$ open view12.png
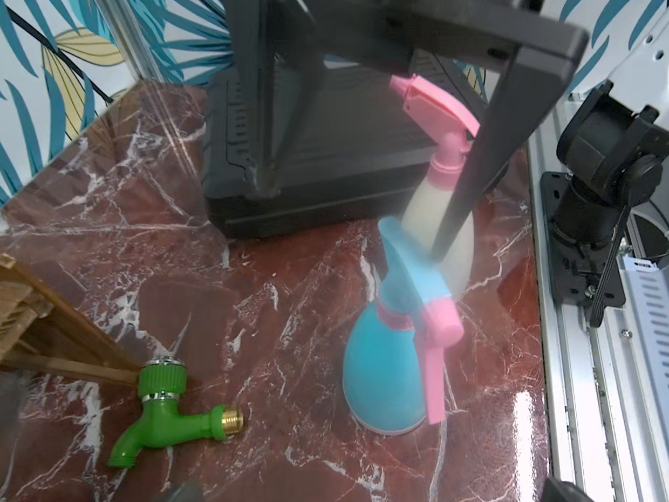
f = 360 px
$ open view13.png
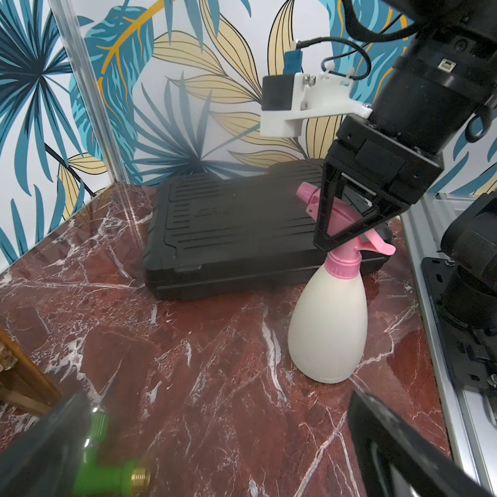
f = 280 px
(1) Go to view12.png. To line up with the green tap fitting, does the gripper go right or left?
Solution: Left
